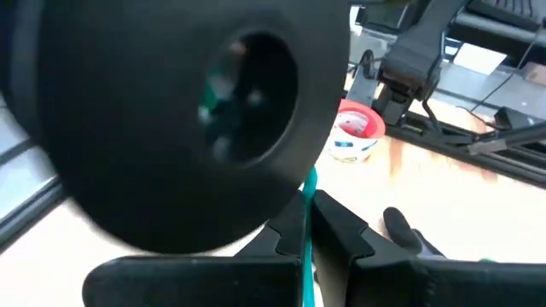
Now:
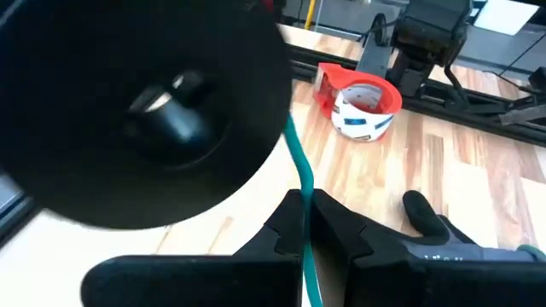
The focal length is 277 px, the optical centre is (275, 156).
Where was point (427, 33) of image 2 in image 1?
[407, 72]
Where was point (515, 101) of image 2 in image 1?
[481, 135]
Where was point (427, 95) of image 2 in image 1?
[407, 124]
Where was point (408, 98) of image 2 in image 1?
[390, 126]
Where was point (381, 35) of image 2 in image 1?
[369, 68]
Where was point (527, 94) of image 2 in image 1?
[492, 129]
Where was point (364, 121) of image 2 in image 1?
[352, 144]
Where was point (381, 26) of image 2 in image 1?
[369, 61]
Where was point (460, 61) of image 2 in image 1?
[440, 95]
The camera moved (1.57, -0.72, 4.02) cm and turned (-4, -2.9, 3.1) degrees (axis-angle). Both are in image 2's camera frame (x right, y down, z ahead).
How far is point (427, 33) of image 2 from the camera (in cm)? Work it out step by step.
Match in image 1: (407, 72)
Lens distortion: small
Without the rotation = (407, 72) rotated by (4, 2.9, -3.1) degrees = (423, 40)
Disparity in y = 40 - 33 = 7 px, too small to triangulate
Estimated depth ≈ 35.9 cm
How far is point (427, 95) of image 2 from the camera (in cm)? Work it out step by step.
Match in image 1: (407, 124)
Lens distortion: small
Without the rotation = (407, 124) rotated by (4, 2.9, -3.1) degrees = (424, 95)
Disparity in x = 424 - 427 = -3 px, too small to triangulate
Estimated depth ≈ 44.4 cm
